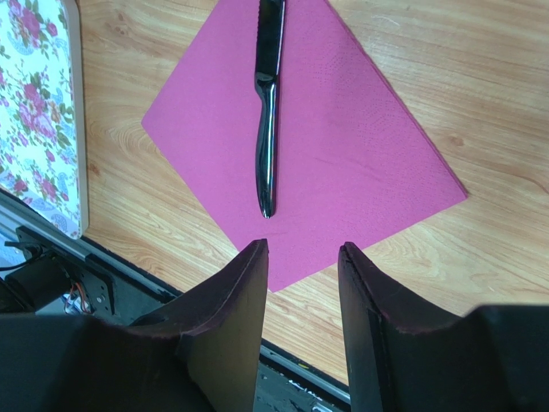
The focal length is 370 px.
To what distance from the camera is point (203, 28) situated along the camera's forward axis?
27.0 cm

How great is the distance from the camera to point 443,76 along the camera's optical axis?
199 mm

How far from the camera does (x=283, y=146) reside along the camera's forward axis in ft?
0.902

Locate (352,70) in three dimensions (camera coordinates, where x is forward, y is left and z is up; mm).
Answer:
(224, -49, 84)

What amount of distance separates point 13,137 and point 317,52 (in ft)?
1.407

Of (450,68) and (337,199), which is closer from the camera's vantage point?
(450,68)

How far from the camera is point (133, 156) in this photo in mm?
377

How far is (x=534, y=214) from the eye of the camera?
0.664 ft

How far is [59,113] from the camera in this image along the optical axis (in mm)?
406

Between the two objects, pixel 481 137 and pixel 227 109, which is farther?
pixel 227 109

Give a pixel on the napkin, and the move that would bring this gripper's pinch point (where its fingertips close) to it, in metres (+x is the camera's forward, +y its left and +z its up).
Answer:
(353, 146), offset (0.096, -0.043, 0.057)

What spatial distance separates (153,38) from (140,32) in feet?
0.045

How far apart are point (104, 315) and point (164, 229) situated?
245 millimetres

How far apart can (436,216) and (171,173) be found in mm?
239

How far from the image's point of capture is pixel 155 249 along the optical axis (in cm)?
42.9

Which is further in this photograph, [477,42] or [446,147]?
[446,147]

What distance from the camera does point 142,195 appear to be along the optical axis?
1.307 ft

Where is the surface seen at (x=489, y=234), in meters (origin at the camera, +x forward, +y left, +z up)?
(0.221, -0.135, -0.018)
